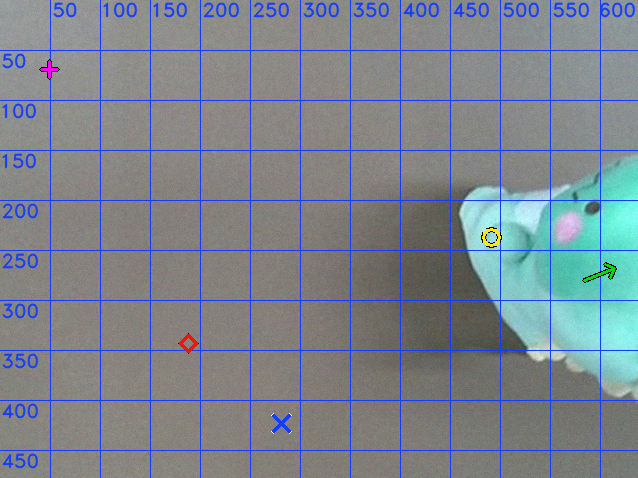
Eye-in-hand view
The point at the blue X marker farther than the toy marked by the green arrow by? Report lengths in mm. 185
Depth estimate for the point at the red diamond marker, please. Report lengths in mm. 550
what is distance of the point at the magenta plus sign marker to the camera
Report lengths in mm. 502
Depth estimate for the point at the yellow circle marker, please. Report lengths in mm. 465
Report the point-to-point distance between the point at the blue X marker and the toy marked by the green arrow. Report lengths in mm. 289
